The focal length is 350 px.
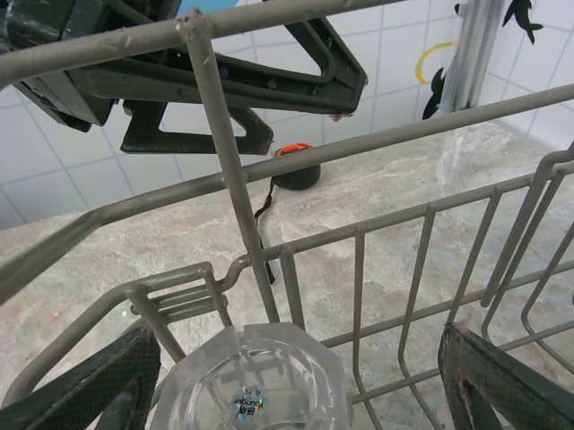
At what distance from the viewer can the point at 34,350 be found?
0.934 ft

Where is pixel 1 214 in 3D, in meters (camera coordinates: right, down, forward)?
(-0.379, -0.001, 0.455)

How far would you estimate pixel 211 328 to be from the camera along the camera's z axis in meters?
0.285

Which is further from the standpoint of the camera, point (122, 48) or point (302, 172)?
point (302, 172)

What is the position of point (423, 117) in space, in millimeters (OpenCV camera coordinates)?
(224, -164, 586)

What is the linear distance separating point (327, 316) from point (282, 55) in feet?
1.089

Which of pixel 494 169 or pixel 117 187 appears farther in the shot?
pixel 117 187

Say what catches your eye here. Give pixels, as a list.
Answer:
- clear glass (247,391)

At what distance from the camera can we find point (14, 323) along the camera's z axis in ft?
1.007

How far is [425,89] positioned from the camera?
550 millimetres

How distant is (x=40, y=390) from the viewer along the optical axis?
0.061 meters

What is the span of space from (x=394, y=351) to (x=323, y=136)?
36.3 cm

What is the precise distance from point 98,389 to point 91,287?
0.305 meters

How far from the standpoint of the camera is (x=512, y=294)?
0.282 meters

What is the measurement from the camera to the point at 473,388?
78 millimetres

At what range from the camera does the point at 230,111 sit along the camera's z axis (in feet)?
0.640

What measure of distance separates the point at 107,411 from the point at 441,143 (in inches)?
18.51

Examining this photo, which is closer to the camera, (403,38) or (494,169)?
(494,169)
